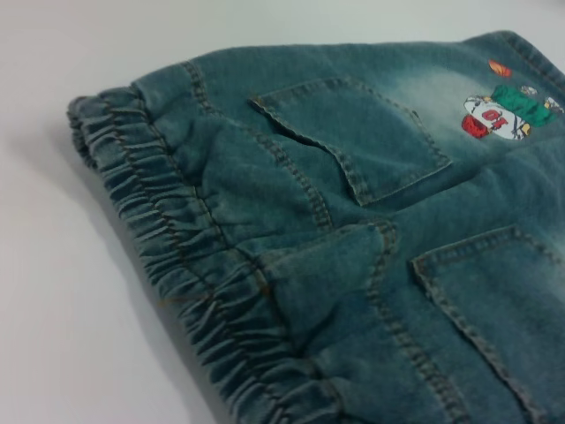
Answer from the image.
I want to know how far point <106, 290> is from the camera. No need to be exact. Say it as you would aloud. Two hundred thirty-five millimetres.
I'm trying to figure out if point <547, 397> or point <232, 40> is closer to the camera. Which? Point <547, 397>.
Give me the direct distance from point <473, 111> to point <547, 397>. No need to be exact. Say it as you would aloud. Two hundred sixty-five millimetres.
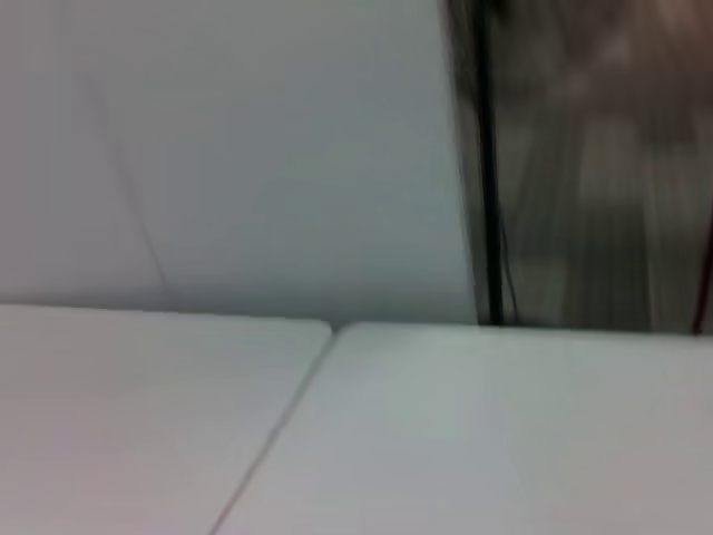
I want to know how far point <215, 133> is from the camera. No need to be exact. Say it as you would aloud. Seven hundred two millimetres.
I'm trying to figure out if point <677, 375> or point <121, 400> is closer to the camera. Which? Point <677, 375>.
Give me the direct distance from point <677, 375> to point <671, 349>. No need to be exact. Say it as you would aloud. Thirty-four millimetres.
